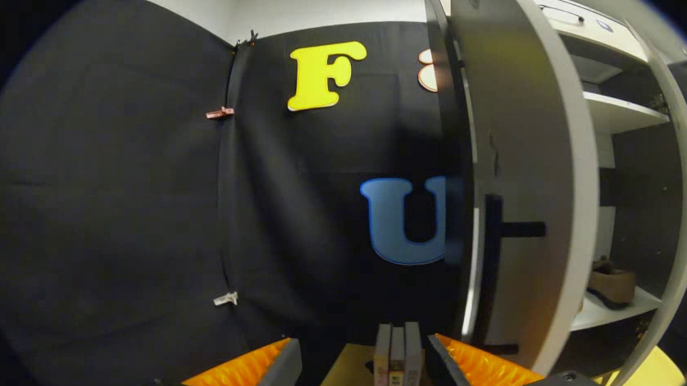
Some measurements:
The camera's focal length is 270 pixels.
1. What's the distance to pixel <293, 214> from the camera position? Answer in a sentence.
The camera is separated from pixel <293, 214> by 89.7 cm.
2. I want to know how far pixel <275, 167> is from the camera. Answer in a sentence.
The distance between the camera and pixel <275, 167> comes out to 90.1 cm.
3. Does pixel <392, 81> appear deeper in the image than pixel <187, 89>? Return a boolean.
True
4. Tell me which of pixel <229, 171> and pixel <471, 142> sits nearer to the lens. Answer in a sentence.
Looking at pixel <229, 171> and pixel <471, 142>, the camera sits closer to pixel <471, 142>.
